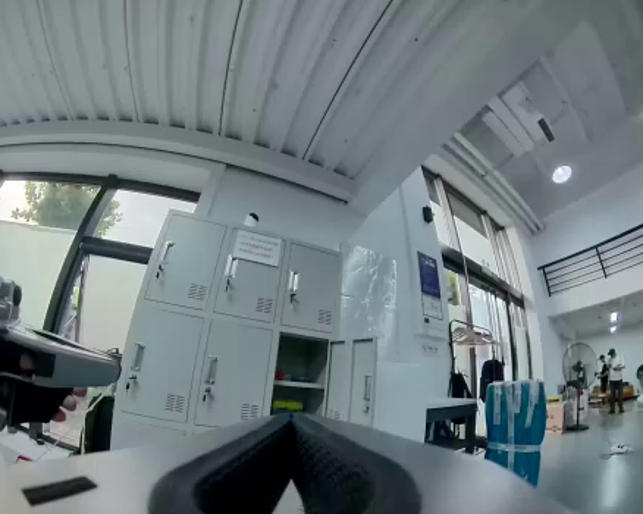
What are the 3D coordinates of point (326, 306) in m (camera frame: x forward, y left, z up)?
(1.016, -0.026, -0.228)

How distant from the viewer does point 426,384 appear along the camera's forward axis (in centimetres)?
100.1

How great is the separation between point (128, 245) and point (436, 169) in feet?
15.249

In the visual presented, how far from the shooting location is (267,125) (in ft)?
5.205

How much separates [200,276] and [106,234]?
1227 mm

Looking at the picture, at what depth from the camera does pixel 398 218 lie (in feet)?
7.511

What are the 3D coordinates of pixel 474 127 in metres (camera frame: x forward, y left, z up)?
(3.532, -2.784, 2.448)

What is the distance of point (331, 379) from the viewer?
2.846 ft

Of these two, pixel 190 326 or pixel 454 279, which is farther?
pixel 454 279

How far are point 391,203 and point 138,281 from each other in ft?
7.774

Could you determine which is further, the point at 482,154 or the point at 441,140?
the point at 482,154

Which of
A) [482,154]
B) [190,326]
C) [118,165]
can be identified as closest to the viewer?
[190,326]

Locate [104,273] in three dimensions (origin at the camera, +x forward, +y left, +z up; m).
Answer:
(1.110, 1.458, -0.046)

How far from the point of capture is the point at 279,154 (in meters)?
1.785

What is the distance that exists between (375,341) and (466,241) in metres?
3.563

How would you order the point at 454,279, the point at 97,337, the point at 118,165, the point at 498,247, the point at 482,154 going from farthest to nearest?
1. the point at 498,247
2. the point at 482,154
3. the point at 454,279
4. the point at 118,165
5. the point at 97,337

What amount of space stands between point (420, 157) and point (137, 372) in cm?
195.7

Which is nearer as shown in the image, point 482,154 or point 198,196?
point 198,196

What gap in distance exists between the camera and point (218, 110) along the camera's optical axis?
4.755 feet

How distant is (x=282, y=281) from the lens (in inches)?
38.41

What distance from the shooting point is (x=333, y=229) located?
1827 millimetres

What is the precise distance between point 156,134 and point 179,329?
162.1cm

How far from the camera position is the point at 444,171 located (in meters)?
3.931
